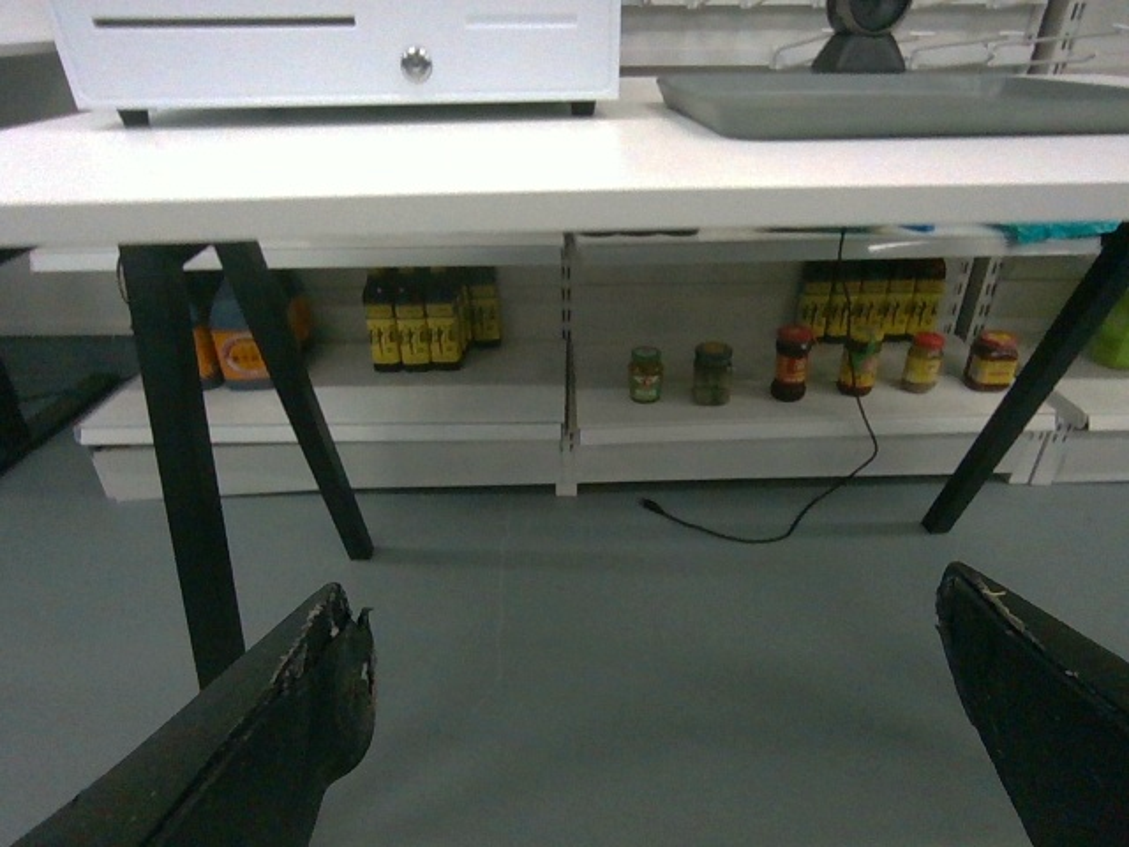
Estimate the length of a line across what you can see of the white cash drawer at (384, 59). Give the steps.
True size ~ 39.4 cm
Endpoints: (60, 59), (618, 59)
Size in pixels = 618 - 60 = 558 px
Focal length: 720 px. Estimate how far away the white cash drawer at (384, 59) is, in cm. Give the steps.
Depth = focal length * true size / size in pixels = 720 * 39.4 / 558 = 50.8 cm
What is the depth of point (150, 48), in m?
0.505
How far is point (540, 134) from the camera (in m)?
0.489
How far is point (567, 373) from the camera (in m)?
1.503
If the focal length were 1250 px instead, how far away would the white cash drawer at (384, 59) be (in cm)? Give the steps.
Depth = focal length * true size / size in pixels = 1250 * 39.4 / 558 = 88.3 cm
